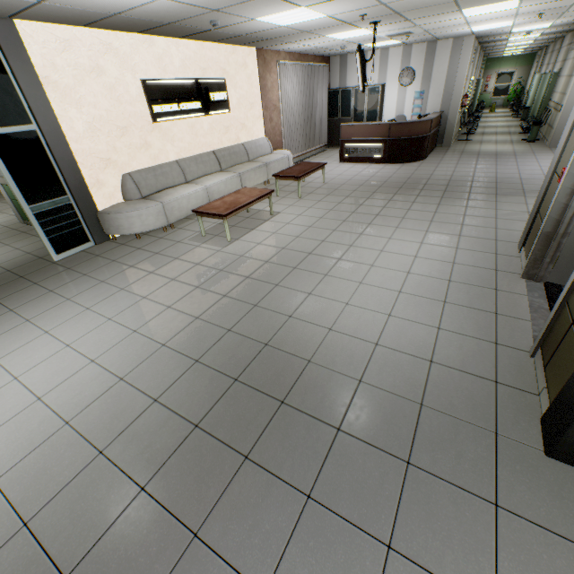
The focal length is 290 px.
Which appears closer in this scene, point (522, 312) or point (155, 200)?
point (522, 312)

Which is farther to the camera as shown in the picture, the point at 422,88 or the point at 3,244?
the point at 422,88

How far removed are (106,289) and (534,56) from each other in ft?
101

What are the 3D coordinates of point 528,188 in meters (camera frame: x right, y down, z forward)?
(5.38, -2.19, 6.39)

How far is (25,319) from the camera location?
3.68 meters

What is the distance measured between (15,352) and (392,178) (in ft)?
28.0

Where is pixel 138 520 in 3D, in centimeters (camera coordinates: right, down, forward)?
(-93, 146, 179)

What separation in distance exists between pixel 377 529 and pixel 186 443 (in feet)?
4.60

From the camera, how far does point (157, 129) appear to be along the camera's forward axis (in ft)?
20.0

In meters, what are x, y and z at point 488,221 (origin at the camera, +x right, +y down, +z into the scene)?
(3.59, -1.18, 5.12)

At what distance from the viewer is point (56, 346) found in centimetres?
321

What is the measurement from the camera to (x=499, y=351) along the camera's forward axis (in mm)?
2678

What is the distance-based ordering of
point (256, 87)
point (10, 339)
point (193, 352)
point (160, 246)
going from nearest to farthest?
point (193, 352) < point (10, 339) < point (160, 246) < point (256, 87)

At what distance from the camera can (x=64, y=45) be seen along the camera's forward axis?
450 cm

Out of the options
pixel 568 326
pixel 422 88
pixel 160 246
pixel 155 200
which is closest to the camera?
pixel 568 326

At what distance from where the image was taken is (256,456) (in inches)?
81.0

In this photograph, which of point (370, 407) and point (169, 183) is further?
point (169, 183)

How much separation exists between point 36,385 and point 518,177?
10015 mm

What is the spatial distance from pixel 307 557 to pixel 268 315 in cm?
216

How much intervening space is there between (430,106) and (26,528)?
46.2 feet

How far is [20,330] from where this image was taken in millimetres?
3500

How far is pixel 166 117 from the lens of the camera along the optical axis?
6152 millimetres

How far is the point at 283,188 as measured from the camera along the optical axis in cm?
793
